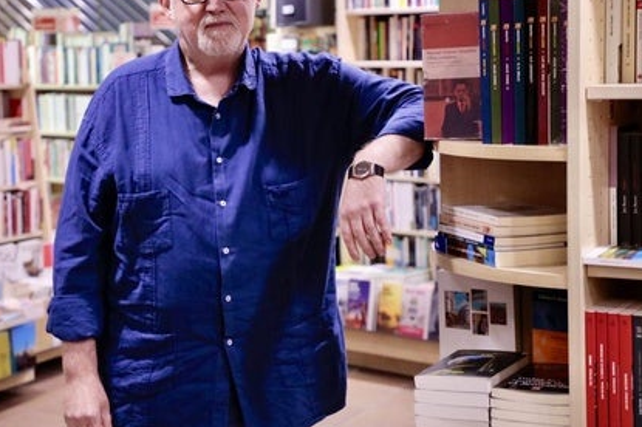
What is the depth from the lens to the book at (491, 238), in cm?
248.6
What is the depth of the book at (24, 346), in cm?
639.8
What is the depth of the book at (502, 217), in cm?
252.5
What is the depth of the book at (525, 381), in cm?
250.2
